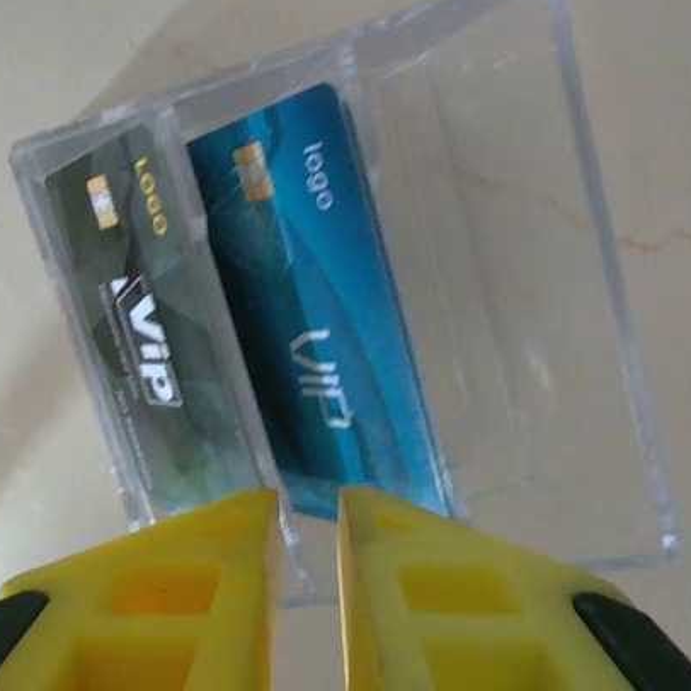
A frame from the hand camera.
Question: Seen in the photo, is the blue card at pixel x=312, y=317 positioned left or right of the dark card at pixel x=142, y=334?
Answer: right

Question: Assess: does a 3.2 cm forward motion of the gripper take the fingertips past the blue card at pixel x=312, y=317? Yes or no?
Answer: no

